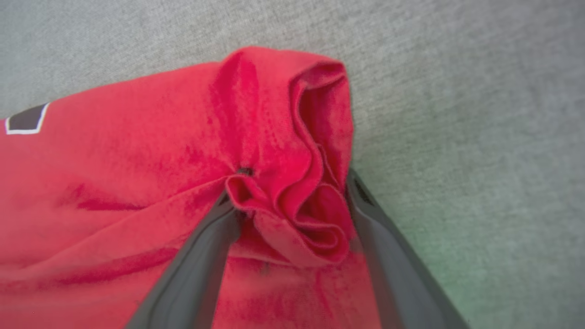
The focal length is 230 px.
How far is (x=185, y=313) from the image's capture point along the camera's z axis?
0.181 ft

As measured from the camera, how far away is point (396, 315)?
0.057 m
